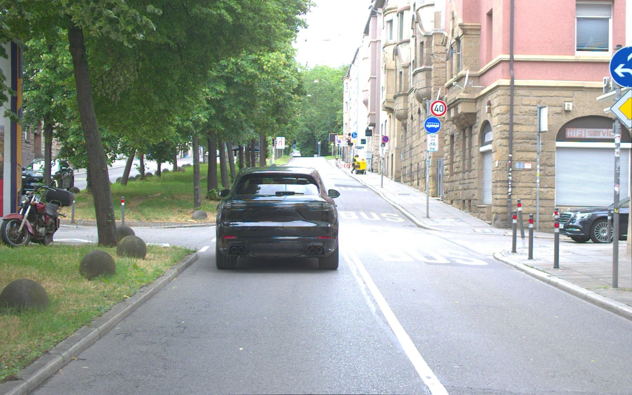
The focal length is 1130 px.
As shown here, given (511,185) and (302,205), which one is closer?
(302,205)

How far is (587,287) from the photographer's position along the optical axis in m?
16.3

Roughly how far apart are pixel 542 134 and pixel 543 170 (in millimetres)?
1174

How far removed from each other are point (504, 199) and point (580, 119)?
11.7 feet

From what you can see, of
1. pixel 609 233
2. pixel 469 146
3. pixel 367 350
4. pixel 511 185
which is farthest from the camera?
pixel 469 146

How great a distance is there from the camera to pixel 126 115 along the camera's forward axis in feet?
72.2

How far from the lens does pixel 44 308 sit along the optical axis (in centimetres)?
1102

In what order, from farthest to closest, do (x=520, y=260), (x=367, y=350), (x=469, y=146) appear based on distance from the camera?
(x=469, y=146)
(x=520, y=260)
(x=367, y=350)

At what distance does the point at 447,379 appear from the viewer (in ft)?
28.3

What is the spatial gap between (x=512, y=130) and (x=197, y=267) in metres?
19.9

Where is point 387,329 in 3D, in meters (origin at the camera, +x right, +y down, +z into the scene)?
(0.75, 1.37, 11.45)

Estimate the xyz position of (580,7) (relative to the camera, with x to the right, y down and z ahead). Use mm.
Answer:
(8633, -5979, 36561)

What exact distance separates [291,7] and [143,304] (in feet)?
37.1

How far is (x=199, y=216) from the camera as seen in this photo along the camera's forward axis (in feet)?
121

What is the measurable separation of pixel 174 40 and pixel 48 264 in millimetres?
6133

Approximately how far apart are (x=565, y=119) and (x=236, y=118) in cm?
1072

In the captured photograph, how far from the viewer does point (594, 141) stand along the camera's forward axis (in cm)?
3658

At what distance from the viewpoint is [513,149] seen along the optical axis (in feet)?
120

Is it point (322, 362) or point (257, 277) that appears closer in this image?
point (322, 362)

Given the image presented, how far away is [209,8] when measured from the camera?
64.6 feet

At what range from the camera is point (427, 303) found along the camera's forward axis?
46.4ft

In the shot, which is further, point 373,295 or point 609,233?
point 609,233

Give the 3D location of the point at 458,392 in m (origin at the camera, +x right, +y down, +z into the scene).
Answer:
(1.04, 1.43, 8.12)
